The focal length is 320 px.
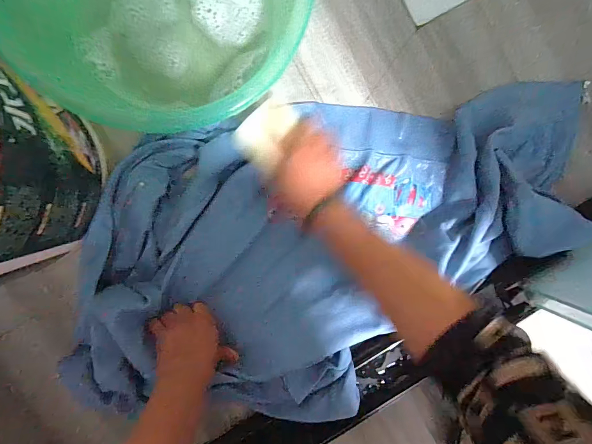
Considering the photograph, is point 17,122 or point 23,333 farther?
point 23,333

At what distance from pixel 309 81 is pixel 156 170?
25.0 cm

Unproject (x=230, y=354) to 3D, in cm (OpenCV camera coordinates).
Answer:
(-9.2, 18.8, 46.1)

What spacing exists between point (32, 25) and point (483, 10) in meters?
0.571

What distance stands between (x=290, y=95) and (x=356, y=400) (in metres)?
0.441

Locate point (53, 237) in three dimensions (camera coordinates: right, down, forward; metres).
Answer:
(-0.264, 0.017, 0.359)

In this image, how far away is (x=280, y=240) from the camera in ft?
1.541

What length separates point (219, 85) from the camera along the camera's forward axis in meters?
0.432

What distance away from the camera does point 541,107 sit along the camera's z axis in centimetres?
47.6

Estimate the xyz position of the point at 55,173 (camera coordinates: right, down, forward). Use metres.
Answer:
(-0.246, -0.050, 0.336)

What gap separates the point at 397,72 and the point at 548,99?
0.762ft

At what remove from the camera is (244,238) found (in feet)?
1.532

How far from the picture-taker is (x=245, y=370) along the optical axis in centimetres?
45.9

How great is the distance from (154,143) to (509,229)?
51.5 cm

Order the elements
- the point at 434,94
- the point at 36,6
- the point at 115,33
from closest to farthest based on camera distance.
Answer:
the point at 36,6
the point at 115,33
the point at 434,94

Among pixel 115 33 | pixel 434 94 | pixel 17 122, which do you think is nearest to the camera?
pixel 17 122

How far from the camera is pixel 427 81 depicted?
1.571 feet

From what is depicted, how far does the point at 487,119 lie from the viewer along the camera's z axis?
0.459 m

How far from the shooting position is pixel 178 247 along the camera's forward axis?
0.444 metres

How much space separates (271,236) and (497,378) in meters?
0.312

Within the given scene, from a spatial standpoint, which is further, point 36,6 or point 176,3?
point 176,3

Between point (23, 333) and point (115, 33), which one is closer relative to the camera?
point (115, 33)

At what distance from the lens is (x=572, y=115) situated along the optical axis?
1.579ft
